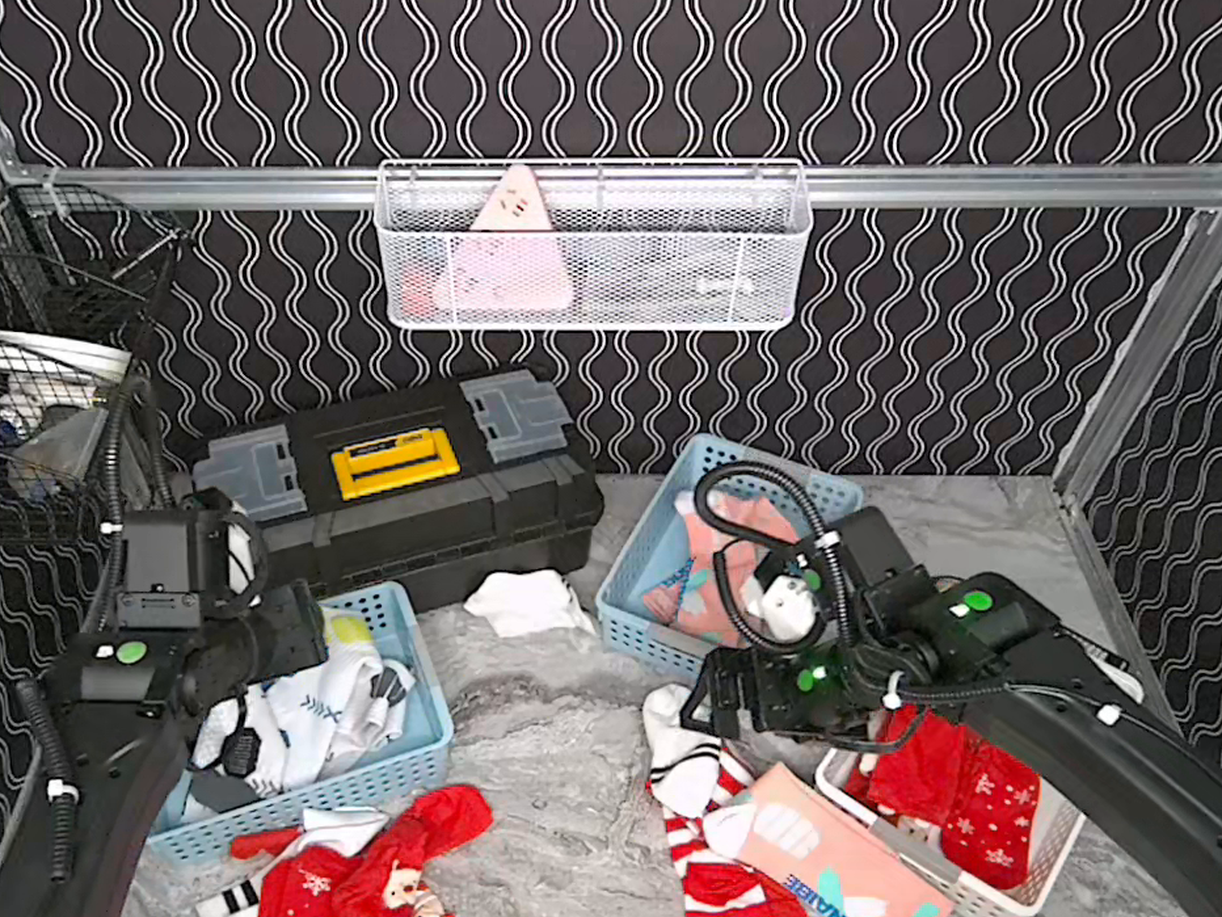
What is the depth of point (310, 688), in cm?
95.6
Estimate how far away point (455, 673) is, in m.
1.053
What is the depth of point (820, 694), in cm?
68.0
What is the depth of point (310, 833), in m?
0.888
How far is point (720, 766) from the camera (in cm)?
92.1
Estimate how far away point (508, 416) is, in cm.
103.7
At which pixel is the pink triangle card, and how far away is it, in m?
(510, 260), 0.882 m
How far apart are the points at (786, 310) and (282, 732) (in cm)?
63.3
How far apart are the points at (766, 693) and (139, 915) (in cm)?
60.5
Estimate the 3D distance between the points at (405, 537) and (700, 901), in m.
0.450
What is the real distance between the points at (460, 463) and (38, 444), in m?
0.382
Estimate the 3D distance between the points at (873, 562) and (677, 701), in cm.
41.3
